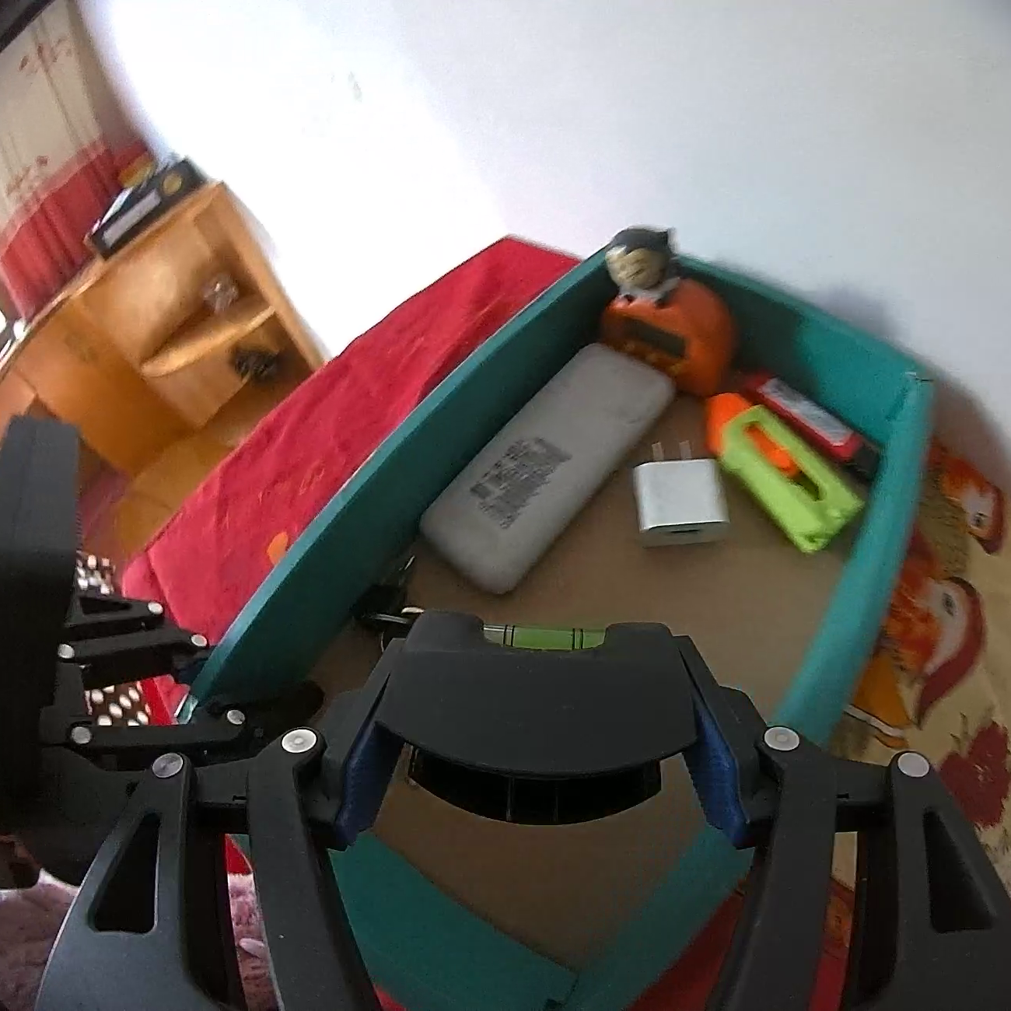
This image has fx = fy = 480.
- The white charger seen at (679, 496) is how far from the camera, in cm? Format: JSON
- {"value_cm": 21.0}
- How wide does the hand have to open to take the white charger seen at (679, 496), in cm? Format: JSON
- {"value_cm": 4.0}
